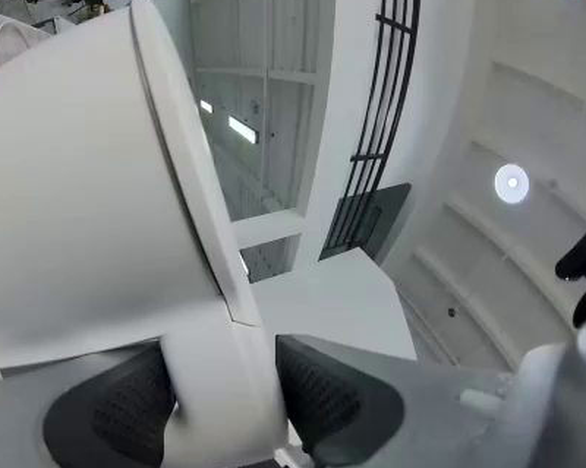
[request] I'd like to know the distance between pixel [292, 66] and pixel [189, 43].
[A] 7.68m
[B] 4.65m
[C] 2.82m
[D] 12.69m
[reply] B
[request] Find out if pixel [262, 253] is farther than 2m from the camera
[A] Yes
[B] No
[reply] A
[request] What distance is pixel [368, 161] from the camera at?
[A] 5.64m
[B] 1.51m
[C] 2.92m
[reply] C
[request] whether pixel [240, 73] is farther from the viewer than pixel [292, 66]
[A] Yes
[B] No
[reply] A
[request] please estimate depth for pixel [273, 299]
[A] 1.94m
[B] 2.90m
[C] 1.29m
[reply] B
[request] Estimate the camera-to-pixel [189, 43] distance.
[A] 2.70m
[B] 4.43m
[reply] B
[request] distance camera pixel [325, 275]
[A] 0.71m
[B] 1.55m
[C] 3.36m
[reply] C
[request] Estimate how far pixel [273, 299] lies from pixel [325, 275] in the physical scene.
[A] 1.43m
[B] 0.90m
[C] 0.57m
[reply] B
